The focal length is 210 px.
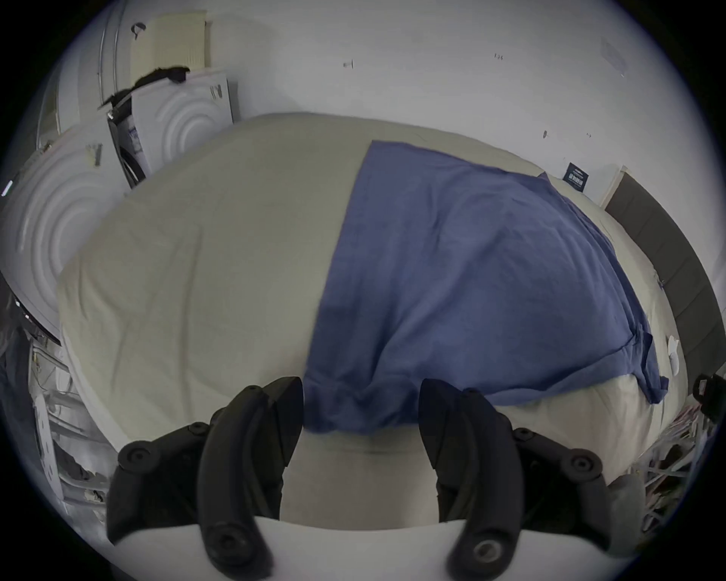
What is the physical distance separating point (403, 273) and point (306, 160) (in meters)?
0.297

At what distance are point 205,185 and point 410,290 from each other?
0.388 m

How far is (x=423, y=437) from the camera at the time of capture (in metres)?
0.097

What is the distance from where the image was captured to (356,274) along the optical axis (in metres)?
0.181

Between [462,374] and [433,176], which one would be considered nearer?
[462,374]

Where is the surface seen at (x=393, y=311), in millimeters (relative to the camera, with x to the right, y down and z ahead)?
(23, 15, 160)

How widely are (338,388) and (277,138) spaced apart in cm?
59.4

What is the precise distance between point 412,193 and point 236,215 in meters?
0.234

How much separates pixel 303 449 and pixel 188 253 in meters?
0.225

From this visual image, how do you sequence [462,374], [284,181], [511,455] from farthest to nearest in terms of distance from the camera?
1. [284,181]
2. [462,374]
3. [511,455]

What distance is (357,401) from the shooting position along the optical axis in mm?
119

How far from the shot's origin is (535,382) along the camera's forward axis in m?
0.125

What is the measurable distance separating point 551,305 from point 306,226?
282 mm

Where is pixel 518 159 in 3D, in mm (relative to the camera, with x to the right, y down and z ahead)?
(670, -570, 646)

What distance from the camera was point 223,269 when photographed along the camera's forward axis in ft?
0.574

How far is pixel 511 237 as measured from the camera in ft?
0.779

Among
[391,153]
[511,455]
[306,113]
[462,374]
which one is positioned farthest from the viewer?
[306,113]

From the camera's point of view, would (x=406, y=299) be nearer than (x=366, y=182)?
Yes

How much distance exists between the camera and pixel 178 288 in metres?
0.158

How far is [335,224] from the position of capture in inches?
8.69

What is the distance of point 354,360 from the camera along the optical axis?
0.443 ft

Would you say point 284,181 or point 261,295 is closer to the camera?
point 261,295

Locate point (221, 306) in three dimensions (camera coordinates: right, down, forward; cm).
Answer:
(-11.7, 1.3, 15.2)
